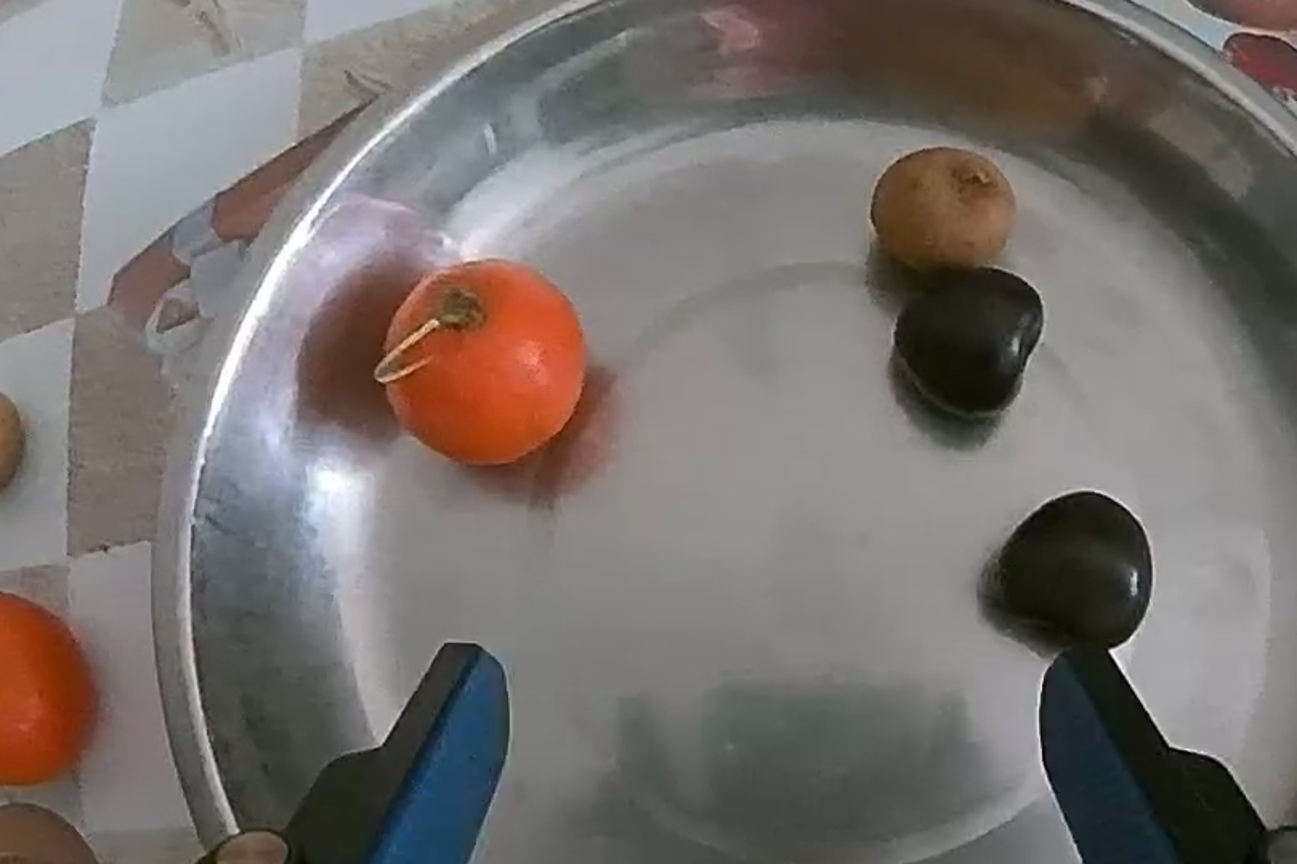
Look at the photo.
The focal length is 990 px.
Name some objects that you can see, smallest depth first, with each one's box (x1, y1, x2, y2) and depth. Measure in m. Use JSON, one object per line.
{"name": "black plum", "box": [989, 491, 1153, 648], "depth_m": 0.157}
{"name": "black plum", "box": [893, 268, 1044, 418], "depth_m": 0.170}

